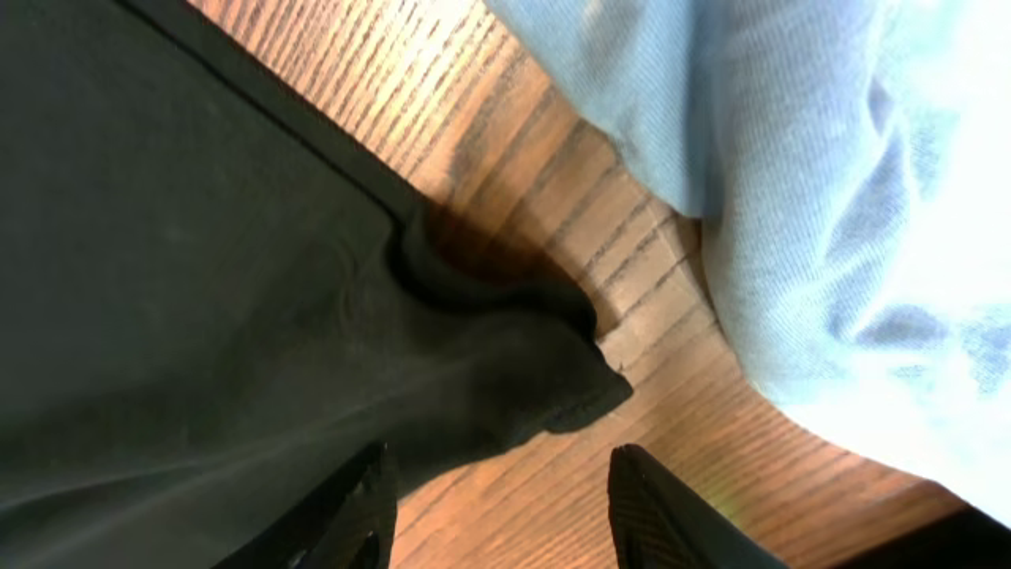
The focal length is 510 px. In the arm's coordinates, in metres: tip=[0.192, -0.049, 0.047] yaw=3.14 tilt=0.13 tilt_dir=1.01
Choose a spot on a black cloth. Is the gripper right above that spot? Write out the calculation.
Black cloth: at (247, 332)
Going straight down, the gripper lands at: (515, 309)
Gap right in the image ≈ -0.083 m
Gap up in the image ≈ -0.016 m
Image right, in the arm's axes = (cos(yaw), sin(yaw)) = (cos(3.14), sin(3.14)) = (-1.000, 0.002)
Image up, in the arm's axes = (-sin(yaw), cos(yaw)) = (-0.002, -1.000)
Move = gap right × image right + gap up × image up = -0.083 × (-1.000, 0.002) + (-0.016) × (-0.002, -1.000) = (0.083, 0.016) m
Goal = tip + move = (0.192, -0.049) + (0.083, 0.016) = (0.275, -0.033) m
Distance to move = √(0.083² + 0.016²) = 0.085 m
Lined up (within 0.02 m)? 0.085 ≥ 0.02, so no
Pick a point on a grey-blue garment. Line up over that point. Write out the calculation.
Grey-blue garment: at (806, 116)
Going straight down, the gripper lands at: (515, 309)
Gap right in the image ≈ 0.046 m
Gap up in the image ≈ 0.060 m
Image right, in the arm's axes = (cos(yaw), sin(yaw)) = (cos(3.14), sin(3.14)) = (-1.000, 0.002)
Image up, in the arm's axes = (-sin(yaw), cos(yaw)) = (-0.002, -1.000)
Move = gap right × image right + gap up × image up = 0.046 × (-1.000, 0.002) + 0.060 × (-0.002, -1.000) = (-0.046, -0.060) m
Goal = tip + move = (0.192, -0.049) + (-0.046, -0.060) = (0.146, -0.109) m
Distance to move = √((-0.046)² + (-0.060)²) = 0.076 m
Lined up to begin with (within 0.02 m)? 0.076 ≥ 0.02, so no
